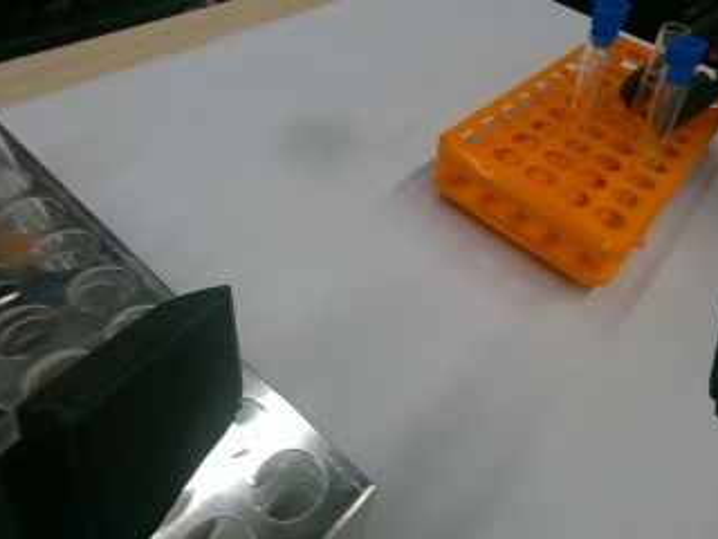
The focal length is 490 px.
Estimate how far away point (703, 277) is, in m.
0.310
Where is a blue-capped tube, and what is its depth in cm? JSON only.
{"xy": [687, 48], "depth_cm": 22.6}
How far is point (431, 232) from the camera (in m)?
0.300
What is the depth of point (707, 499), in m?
0.219
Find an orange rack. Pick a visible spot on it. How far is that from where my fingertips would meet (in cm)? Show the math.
Where the fingertips would meet: pixel (475, 297), depth ≈ 11.2 cm
Orange rack: pixel (530, 169), depth ≈ 27.9 cm
Forward = object depth - fingertip depth = 27.9 - 11.2 = 16.7 cm
Right of the fingertips ≈ 4.8 cm
Down from the fingertips ≈ -6.3 cm
Distance = √(forward² + right² + down²) = √(16.7² + 4.8² + (-6.3)²) = 18.5 cm
